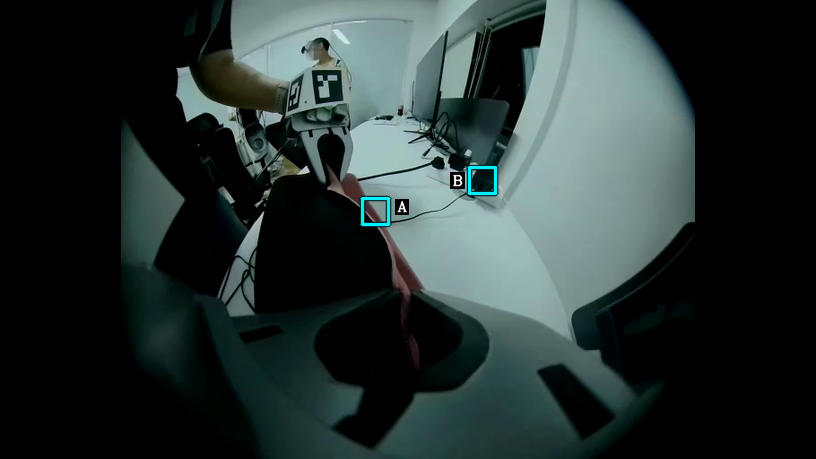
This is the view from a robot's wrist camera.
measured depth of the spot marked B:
10 inches
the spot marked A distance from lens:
10 inches
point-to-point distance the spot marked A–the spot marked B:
9 inches
